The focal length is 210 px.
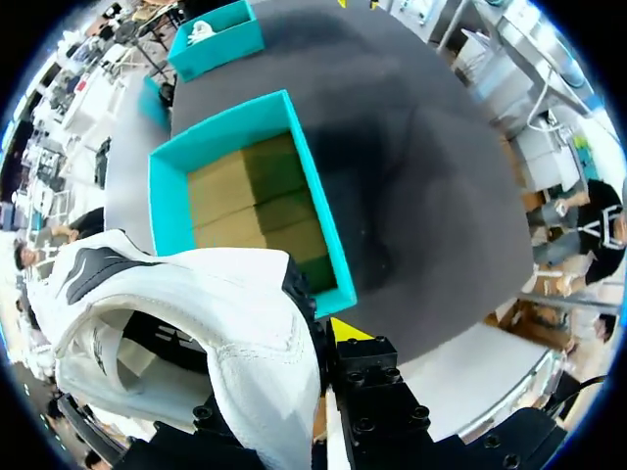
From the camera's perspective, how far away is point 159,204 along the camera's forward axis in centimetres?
31.8

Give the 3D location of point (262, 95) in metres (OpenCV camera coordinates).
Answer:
(-0.134, -0.386, 0.445)

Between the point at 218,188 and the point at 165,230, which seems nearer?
the point at 165,230

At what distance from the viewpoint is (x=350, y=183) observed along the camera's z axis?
1.380 feet

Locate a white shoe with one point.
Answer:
(196, 304)

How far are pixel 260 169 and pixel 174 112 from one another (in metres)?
0.418

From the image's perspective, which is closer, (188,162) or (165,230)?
(165,230)

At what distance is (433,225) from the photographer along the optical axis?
1.340 ft

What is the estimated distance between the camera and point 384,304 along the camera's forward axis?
1.324 feet

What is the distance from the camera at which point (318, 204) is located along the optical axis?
1.088ft

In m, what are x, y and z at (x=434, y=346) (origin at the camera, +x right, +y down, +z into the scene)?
(0.297, 0.259, 0.391)

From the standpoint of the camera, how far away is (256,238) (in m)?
0.414

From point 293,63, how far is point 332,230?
0.547m

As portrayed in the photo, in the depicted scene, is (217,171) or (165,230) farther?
(217,171)

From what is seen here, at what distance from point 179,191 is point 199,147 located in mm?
113

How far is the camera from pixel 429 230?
0.408 meters

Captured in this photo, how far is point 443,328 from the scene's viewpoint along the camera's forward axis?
1.289 feet

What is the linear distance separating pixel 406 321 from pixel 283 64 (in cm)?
76.8
